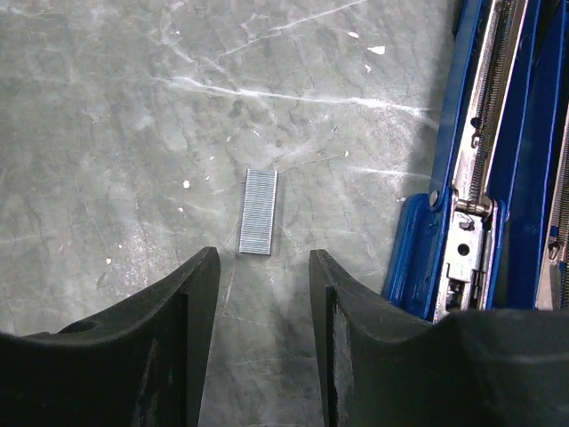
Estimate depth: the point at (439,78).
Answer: 167mm
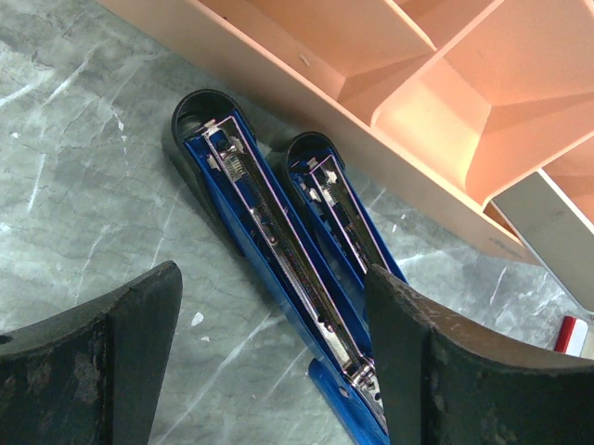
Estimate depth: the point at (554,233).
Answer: 201mm
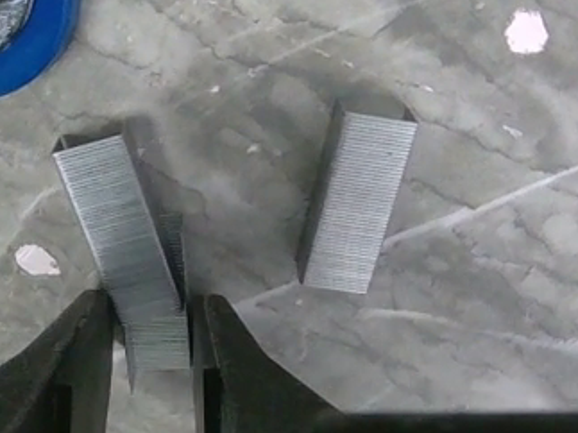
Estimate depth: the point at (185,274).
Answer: 147mm
